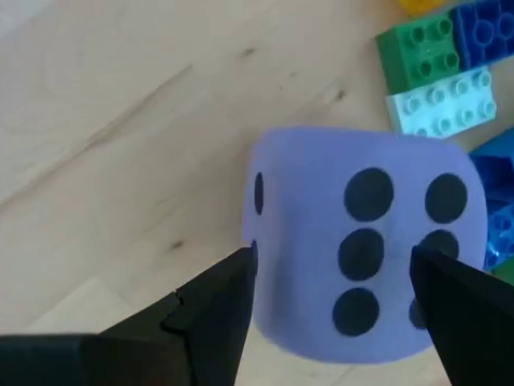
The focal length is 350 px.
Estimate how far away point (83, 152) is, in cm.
14.6
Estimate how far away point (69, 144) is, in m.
0.144
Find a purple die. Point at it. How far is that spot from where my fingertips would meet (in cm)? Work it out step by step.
Where the fingertips would meet: at (331, 257), depth ≈ 11.0 cm
Purple die: at (366, 252), depth ≈ 10.3 cm
Forward = object depth − fingertip depth = 10.3 − 11.0 = -0.7 cm
Right of the fingertips ≈ 1.0 cm
Down from the fingertips ≈ -0.2 cm
Straight-line distance = √(forward² + right² + down²) = √((-0.7)² + 1.0² + (-0.2)²) = 1.2 cm
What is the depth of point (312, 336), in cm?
10.4
